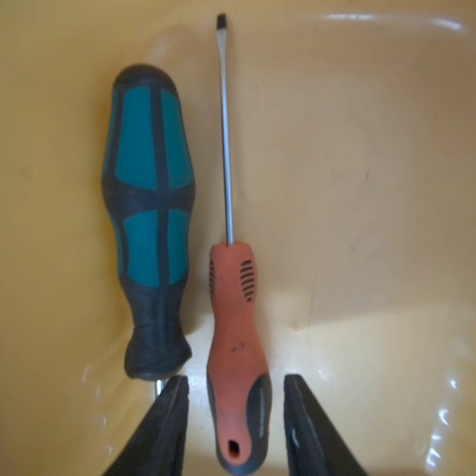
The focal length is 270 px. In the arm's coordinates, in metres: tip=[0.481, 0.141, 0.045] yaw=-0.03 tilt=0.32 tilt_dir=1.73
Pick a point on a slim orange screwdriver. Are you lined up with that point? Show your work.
Slim orange screwdriver: at (236, 367)
Where the gripper would land: (237, 390)
Gap right in the picture ≈ 0.000 m
Gap up in the picture ≈ 0.011 m
Picture right, in the arm's axes = (cos(yaw), sin(yaw)) = (cos(-0.03), sin(-0.03)) = (1.000, -0.030)
Picture up, in the arm's axes = (-sin(yaw), cos(yaw)) = (0.030, 1.000)
Move = gap right × picture right + gap up × picture up = 0.000 × (1.000, -0.030) + 0.011 × (0.030, 1.000) = (0.000, 0.011) m
New position = tip + move = (0.481, 0.141) + (0.000, 0.011) = (0.481, 0.152) m
Length of the move = √(0.000² + 0.011²) = 0.011 m
Lined up (within 0.02 m)? 0.011 < 0.02, so yes
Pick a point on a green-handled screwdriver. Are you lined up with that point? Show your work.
Green-handled screwdriver: at (149, 184)
Where the gripper would land: (237, 390)
Gap right in the picture ≈ -0.027 m
Gap up in the picture ≈ 0.067 m
Picture right, in the arm's axes = (cos(yaw), sin(yaw)) = (cos(-0.03), sin(-0.03)) = (1.000, -0.030)
Picture up, in the arm's axes = (-sin(yaw), cos(yaw)) = (0.030, 1.000)
Move = gap right × picture right + gap up × picture up = -0.027 × (1.000, -0.030) + 0.067 × (0.030, 1.000) = (-0.025, 0.068) m
New position = tip + move = (0.481, 0.141) + (-0.025, 0.068) = (0.456, 0.209) m
Length of the move = √((-0.025)² + 0.068²) = 0.072 m
Lined up (within 0.02 m)? 0.072 ≥ 0.02, so no
